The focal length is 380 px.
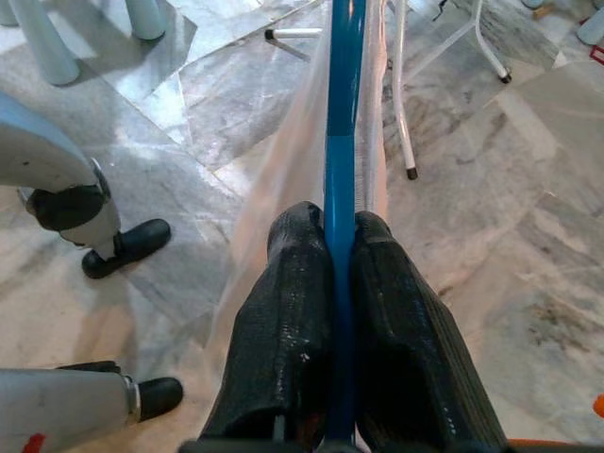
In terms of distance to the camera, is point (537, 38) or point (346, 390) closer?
point (346, 390)

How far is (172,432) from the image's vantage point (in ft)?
2.492

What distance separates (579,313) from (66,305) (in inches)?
50.20

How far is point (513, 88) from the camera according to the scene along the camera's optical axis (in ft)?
4.232

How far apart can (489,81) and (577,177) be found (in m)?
0.418

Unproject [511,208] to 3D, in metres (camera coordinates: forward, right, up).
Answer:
(1.107, 0.612, 0.043)

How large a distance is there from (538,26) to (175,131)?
1.397 meters

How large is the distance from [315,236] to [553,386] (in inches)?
44.79

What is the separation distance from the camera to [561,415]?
0.920 metres

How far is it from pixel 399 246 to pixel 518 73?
1540 mm

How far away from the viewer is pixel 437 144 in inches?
44.95

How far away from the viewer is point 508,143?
119.5cm

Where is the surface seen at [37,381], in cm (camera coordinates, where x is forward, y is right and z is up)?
(32.2, -22.3, -13.4)

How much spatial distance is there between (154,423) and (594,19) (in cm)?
190.8

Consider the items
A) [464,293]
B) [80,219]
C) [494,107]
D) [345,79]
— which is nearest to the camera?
[345,79]

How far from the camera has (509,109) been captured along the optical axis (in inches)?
49.21

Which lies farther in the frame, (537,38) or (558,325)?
(537,38)

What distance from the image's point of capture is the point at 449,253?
40.09 inches

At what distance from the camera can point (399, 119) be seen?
104.0 cm

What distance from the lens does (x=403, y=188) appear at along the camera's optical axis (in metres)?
1.064

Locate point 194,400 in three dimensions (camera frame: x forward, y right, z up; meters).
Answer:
(0.786, -0.220, -0.368)

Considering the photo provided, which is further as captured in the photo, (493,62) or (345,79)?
(493,62)

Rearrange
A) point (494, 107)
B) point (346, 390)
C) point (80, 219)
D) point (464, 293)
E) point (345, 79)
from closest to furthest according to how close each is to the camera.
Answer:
point (346, 390), point (345, 79), point (80, 219), point (464, 293), point (494, 107)
